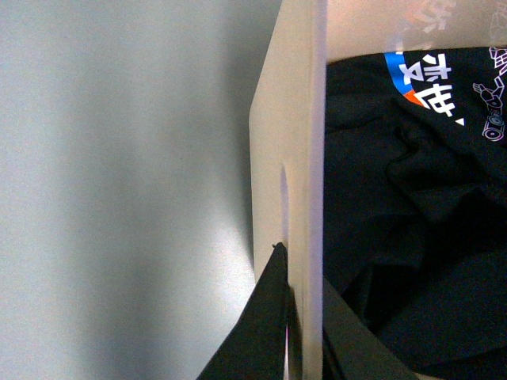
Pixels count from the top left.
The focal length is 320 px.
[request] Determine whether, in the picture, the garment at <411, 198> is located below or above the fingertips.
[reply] above
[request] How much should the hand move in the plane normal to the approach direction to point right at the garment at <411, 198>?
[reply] 4.4 inches to the right, then 2.2 inches down
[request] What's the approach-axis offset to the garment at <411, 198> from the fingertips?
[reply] 5.1 inches
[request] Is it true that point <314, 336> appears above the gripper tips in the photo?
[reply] no
